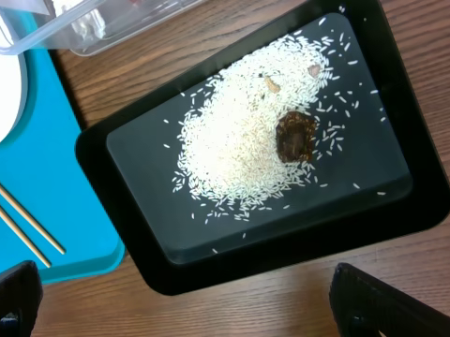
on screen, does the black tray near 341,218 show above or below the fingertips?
In the photo, the black tray near 341,218 is above the fingertips.

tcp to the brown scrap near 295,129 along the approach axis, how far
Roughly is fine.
About 18 cm.

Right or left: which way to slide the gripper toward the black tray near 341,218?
Right, I think.

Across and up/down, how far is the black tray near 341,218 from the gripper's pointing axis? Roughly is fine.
Move 14 cm to the right and 8 cm down.

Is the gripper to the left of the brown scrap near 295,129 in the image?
Yep

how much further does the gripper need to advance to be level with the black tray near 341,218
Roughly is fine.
16 cm.

